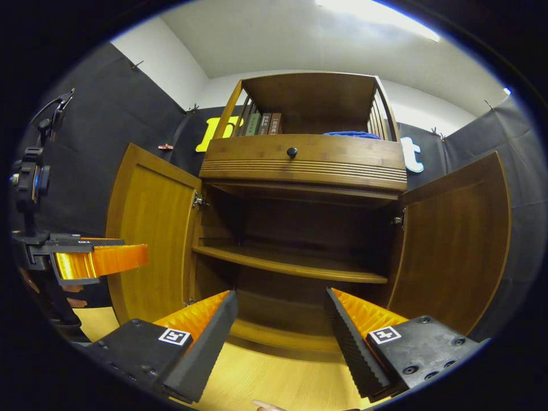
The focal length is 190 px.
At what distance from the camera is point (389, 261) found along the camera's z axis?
38.1 cm

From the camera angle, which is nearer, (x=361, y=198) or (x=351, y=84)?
(x=361, y=198)

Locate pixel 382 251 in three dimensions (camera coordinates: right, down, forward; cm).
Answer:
(32.1, 15.2, 45.4)

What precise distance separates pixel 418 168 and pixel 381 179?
2.952 feet

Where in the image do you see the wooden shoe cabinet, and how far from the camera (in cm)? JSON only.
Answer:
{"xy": [301, 162], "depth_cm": 44.2}

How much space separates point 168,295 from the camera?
0.38m

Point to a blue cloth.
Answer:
(351, 133)

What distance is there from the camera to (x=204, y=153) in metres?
1.09

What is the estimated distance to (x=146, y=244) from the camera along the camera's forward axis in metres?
0.33

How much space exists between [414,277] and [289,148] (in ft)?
1.45

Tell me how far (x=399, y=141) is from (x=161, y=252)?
28.13 inches

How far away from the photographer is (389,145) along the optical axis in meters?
0.39

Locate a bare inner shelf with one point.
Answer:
(289, 264)

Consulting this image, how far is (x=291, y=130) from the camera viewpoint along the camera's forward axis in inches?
36.82

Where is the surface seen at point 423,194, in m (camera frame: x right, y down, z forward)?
(0.295, -0.026, 0.273)

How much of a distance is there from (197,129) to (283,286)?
128.4 centimetres

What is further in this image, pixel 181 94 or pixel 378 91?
pixel 181 94

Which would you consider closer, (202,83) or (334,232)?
(334,232)

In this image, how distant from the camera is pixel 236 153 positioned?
0.50 meters

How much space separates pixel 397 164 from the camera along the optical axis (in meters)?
0.37
